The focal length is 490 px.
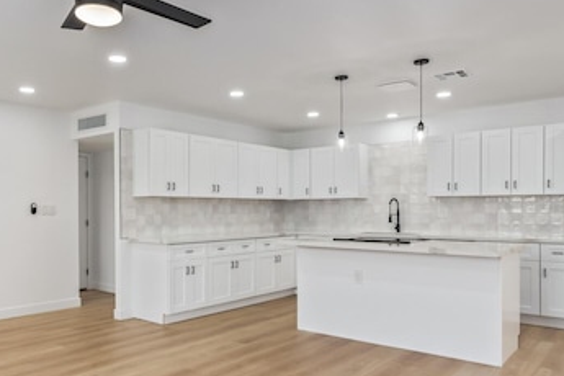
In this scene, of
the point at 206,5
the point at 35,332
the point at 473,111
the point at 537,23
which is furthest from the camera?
the point at 473,111

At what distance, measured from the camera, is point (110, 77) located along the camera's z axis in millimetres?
4782

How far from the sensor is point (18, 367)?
3.74 m

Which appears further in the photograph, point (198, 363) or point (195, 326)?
point (195, 326)

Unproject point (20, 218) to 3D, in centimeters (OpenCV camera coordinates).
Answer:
(-323, 37, 568)

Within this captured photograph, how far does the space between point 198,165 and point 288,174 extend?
198 cm

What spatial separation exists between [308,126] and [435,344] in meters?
4.34

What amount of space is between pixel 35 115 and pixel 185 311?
310 centimetres

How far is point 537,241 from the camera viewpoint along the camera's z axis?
588 centimetres

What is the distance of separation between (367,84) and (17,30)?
3368 millimetres

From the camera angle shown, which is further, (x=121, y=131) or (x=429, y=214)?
(x=429, y=214)

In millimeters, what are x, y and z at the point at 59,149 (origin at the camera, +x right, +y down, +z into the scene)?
(-2925, -506, 6151)

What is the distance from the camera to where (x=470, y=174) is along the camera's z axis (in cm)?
644

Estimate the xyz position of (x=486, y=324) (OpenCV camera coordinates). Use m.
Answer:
(1.65, 1.13, 4.25)

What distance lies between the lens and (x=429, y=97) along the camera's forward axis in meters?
6.00

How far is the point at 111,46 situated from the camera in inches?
154

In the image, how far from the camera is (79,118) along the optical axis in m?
6.23

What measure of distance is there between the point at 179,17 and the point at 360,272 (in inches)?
123

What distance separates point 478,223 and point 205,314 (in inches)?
145

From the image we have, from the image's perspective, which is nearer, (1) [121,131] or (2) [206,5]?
(2) [206,5]

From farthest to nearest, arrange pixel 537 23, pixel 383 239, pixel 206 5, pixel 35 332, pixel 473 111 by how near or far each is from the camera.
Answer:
pixel 473 111 > pixel 383 239 > pixel 35 332 > pixel 537 23 > pixel 206 5

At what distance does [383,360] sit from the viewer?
4244 mm

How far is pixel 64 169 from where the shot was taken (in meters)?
6.19
